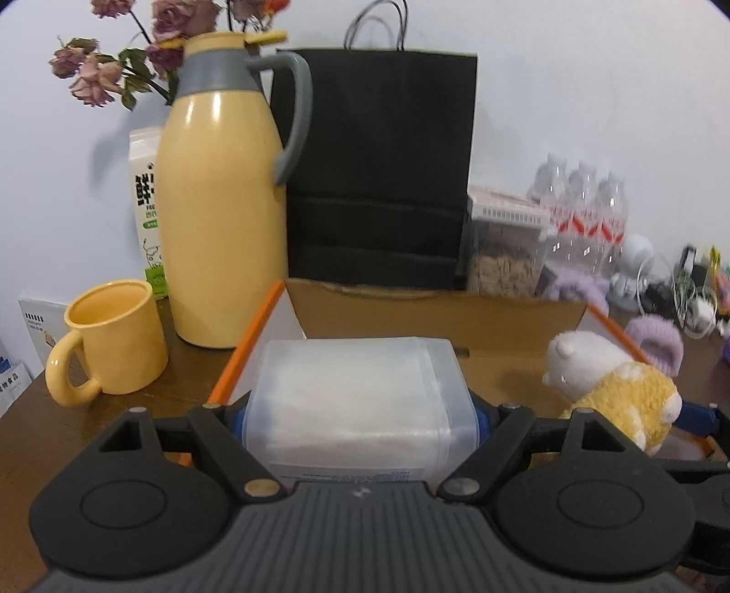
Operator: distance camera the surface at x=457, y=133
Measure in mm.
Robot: 349 millimetres.
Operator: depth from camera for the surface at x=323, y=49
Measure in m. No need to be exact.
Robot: 0.33 metres.
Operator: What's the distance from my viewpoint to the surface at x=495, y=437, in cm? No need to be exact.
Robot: 8 centimetres.
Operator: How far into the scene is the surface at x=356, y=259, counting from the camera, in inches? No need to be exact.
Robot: 17 inches.
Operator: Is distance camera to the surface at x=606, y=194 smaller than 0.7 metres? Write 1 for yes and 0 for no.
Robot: 1
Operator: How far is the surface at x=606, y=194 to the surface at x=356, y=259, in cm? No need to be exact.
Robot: 43 centimetres.
